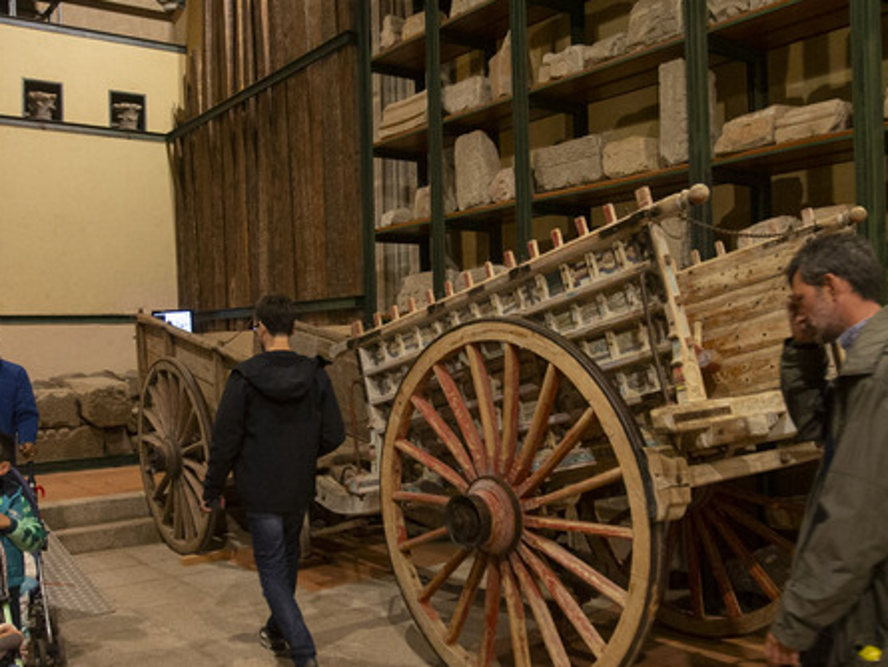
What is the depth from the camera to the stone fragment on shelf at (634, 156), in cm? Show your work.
Edges: (601, 160), (659, 149)
Actual size across the line of sight ≈ 31.2 cm
Size in pixels = √((659 − 601)² + (160 − 149)²) = 59 px
Focal length ≈ 970 px
Distance = focal length × actual size / size in pixels = 970 × 31.2 / 59 = 512.9 cm
